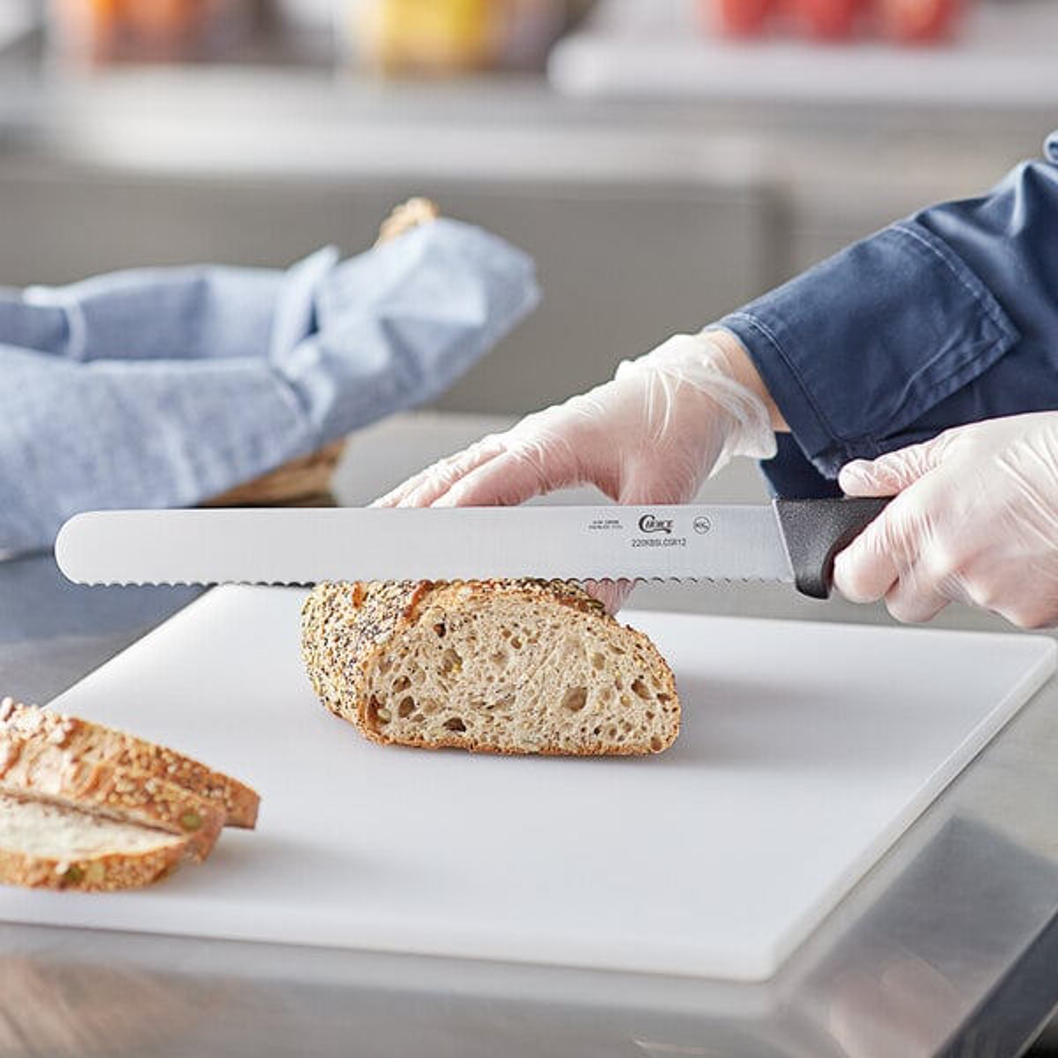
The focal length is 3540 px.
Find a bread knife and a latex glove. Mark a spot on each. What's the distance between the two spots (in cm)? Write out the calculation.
Bread knife: at (457, 547), depth: about 145.9 cm
Latex glove: at (614, 441), depth: about 158.1 cm
Offset across the image: about 8.2 cm
Depth offset = 158.1 - 145.9 = 12.2 cm
Distance = sqrt(offset across the image^2 + depth offset^2) = sqrt(8.2^2 + 12.2^2) = 14.7 cm
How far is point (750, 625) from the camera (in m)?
1.614
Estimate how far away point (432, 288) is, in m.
1.831
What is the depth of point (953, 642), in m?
1.589
